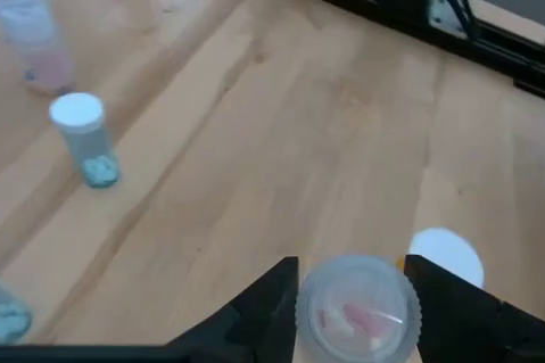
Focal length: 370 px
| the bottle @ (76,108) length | 6 centimetres |
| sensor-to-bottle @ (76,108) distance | 20 centimetres |
